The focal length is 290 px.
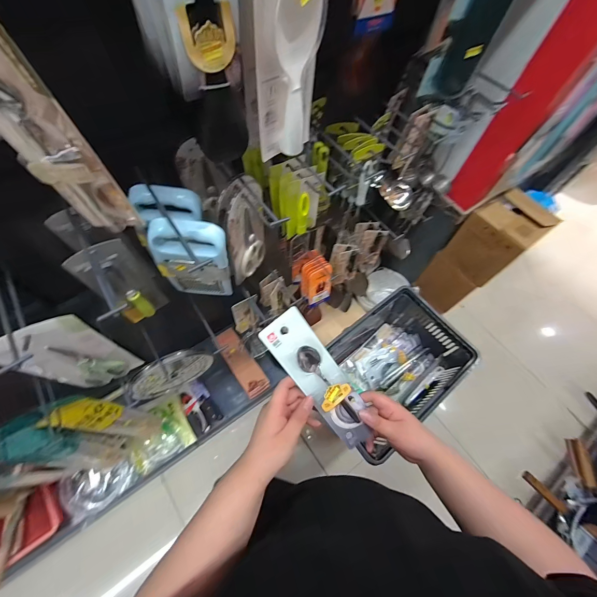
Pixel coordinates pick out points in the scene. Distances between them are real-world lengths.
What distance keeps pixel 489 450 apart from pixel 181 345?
5.767ft

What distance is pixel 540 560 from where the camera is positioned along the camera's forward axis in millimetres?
366

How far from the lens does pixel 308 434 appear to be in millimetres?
1399

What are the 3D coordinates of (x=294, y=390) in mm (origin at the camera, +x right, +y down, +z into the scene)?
(-7, 137, 434)

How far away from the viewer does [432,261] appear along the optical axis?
1.305m

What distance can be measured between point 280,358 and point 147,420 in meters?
0.797

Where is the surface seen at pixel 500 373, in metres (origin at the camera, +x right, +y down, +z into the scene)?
(1.172, 0.435, 1.694)

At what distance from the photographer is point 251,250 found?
0.678 metres

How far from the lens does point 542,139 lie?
852 mm

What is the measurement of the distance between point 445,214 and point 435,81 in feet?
2.131

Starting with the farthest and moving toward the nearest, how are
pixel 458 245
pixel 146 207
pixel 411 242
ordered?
pixel 411 242, pixel 458 245, pixel 146 207

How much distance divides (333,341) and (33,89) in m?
0.939

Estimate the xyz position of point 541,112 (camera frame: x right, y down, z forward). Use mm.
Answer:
(647, -495, 776)

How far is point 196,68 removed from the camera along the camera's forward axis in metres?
0.321

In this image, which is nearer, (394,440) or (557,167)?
(394,440)

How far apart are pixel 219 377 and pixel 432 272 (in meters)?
1.458

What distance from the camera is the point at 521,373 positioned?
1651mm

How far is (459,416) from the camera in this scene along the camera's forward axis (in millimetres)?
1757

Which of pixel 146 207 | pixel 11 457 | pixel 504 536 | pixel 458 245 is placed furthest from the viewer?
pixel 458 245

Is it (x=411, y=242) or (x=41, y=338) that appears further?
(x=411, y=242)

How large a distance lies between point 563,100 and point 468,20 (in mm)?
481

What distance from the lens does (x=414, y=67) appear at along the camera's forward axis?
2.567ft

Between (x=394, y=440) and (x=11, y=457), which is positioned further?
(x=11, y=457)
